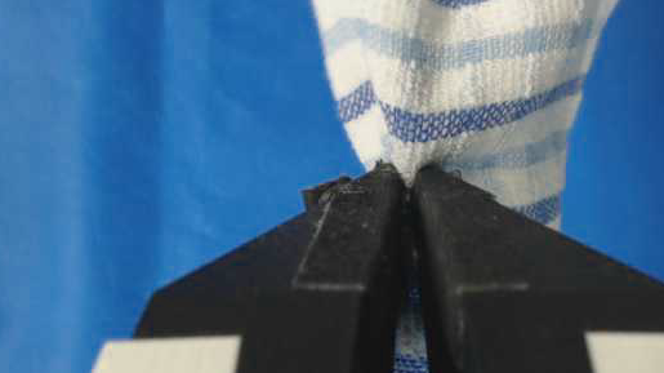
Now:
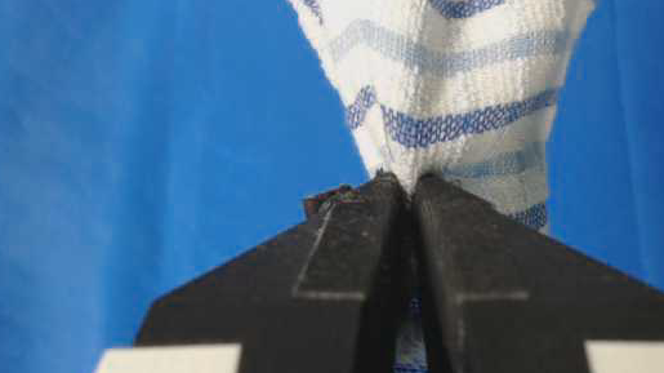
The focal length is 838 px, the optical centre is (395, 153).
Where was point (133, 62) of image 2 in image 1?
out of view
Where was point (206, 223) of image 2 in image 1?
[233, 114]
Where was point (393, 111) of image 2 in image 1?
moved
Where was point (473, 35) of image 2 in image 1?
moved
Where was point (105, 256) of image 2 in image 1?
[92, 161]
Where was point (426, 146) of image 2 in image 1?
moved
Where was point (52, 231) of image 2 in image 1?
[17, 126]
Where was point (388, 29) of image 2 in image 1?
moved
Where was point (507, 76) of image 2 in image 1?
moved
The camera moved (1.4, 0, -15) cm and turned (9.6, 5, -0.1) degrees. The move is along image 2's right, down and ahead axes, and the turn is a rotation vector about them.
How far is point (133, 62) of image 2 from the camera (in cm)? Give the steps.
Same point in image 1: out of view, so can't triangulate
Depth by eye ~ 48.5 cm
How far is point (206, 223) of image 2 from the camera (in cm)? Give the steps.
Same point in image 1: (233, 114)
Lens distortion: small
Corrected for the turn = (233, 114) rotated by (-9.6, -5, 0.1) degrees = (154, 255)
Parallax in x = 154 - 206 = -52 px
Pixels from centre = 154 - 395 = -241 px
Depth = (focal length * move right - pixels from centre * move ahead) / parallax = (838 * 1.4 - (-241) * (-15)) / (-52) = (1173.2 - 3615) / (-52) = -2441.8 / (-52) = 47.0 cm
